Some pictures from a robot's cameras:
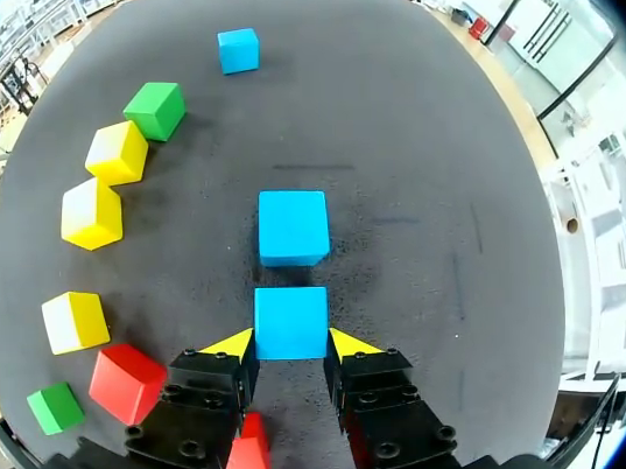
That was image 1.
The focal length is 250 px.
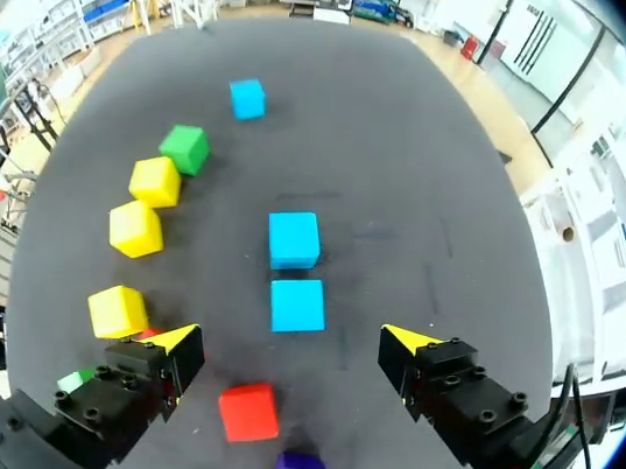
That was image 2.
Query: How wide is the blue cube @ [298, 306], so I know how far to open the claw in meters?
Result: 0.030
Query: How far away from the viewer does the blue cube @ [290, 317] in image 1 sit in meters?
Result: 0.095
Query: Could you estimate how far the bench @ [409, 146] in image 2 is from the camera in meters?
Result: 0.238
